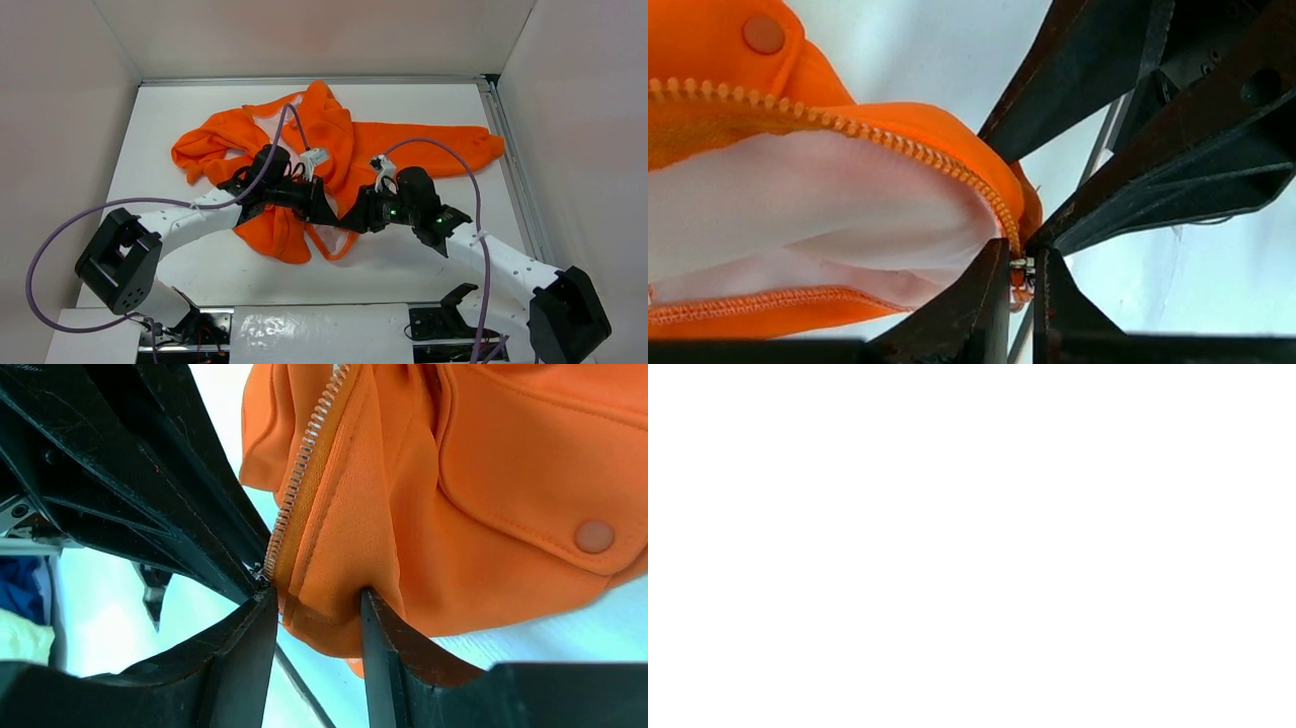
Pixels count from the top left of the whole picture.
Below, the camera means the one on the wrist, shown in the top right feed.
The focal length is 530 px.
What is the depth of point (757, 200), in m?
0.146
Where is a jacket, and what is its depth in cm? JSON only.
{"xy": [695, 17], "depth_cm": 19.7}
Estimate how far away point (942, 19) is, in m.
0.299
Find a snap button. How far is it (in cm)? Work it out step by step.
Position in the image: (763, 34)
Opposite edges: (763, 15), (763, 54)
Apparent span = 54 − 15 = 39 px
Actual span ≈ 1.6 cm
Distance from the camera = focal length × actual span ÷ apparent span = 530 × 1.6 ÷ 39 = 21.7 cm
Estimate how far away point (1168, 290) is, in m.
0.470
